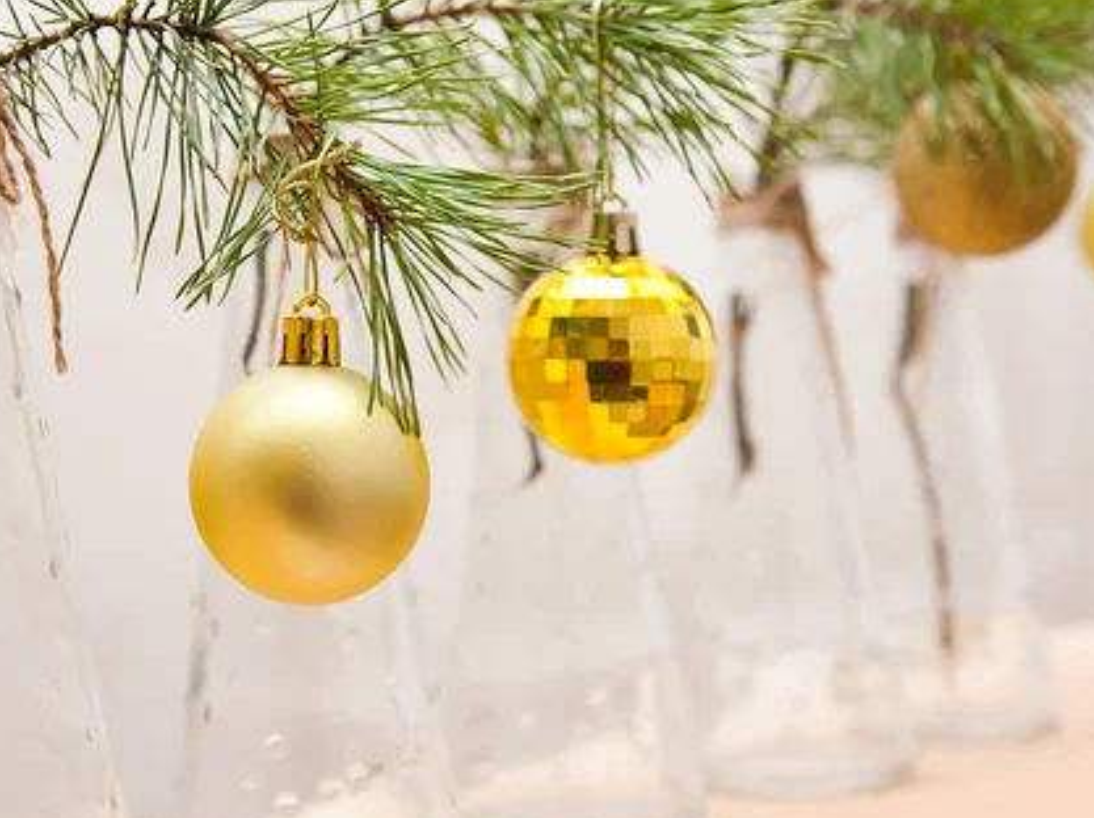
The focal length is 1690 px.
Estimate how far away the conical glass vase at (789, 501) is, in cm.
63.7
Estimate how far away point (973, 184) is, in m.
0.602
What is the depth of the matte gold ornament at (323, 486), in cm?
38.4
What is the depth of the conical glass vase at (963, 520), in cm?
74.9
